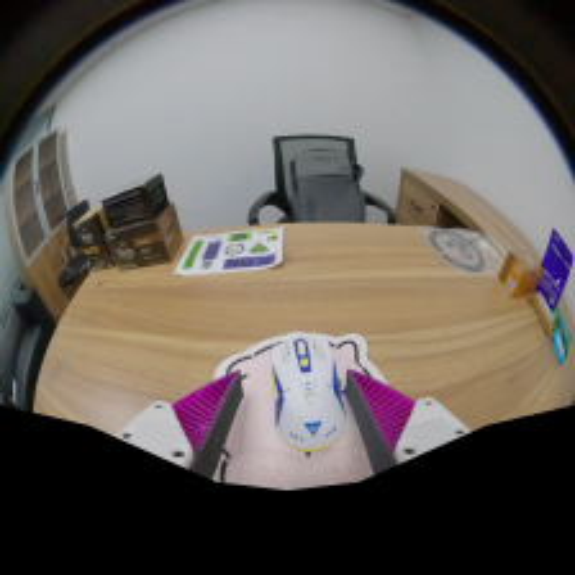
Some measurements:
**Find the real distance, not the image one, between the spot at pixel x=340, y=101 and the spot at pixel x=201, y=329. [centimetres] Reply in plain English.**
Taking depth into account, the spot at pixel x=340, y=101 and the spot at pixel x=201, y=329 are 156.9 cm apart.

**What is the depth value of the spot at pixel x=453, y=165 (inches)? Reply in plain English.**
In this image, the depth of the spot at pixel x=453, y=165 is roughly 48.8 in.

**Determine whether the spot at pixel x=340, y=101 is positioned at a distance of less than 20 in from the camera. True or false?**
false

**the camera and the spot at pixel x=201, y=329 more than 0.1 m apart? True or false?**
true

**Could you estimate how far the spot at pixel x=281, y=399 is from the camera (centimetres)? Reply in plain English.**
The distance between the lens and the spot at pixel x=281, y=399 is 18.4 cm.

